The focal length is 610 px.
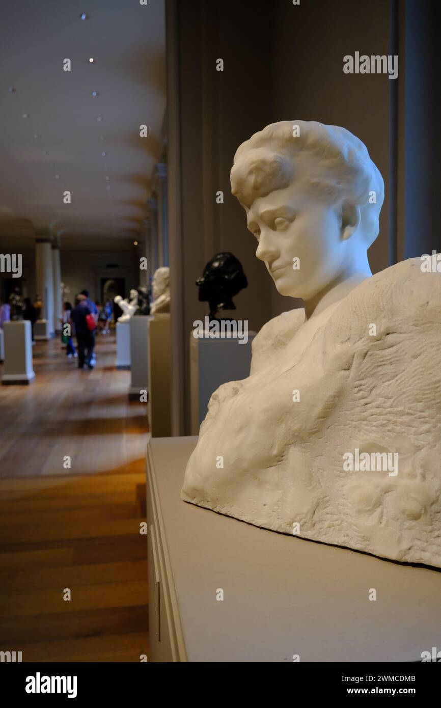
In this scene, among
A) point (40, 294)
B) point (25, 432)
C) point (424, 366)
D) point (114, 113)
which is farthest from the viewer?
point (40, 294)

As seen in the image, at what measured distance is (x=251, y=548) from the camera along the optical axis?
171 centimetres

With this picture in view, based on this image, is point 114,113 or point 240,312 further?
point 114,113

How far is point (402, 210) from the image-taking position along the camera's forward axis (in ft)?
9.12

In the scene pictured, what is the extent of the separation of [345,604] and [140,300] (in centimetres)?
1058

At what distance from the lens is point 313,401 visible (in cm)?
168

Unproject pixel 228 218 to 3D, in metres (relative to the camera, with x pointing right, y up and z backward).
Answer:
(0.07, 1.21, -5.47)

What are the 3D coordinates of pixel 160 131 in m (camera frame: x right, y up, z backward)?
(-1.15, 4.26, -11.73)

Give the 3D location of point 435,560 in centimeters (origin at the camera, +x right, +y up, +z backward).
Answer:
(54, -52, -155)

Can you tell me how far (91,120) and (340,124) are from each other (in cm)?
847

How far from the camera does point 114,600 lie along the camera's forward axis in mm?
3285

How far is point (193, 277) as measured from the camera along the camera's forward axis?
18.6 ft

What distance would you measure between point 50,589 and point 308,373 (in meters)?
2.45

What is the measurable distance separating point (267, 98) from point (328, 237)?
13.2 ft

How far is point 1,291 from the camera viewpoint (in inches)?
1389

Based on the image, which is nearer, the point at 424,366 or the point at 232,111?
the point at 424,366

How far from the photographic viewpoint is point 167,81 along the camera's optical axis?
5648 millimetres

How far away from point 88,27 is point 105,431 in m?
4.88

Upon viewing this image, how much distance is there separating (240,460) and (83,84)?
28.8 ft

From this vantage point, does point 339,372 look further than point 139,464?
No

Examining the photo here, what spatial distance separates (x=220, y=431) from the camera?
75.4 inches

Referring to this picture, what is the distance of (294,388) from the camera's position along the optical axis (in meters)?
1.71
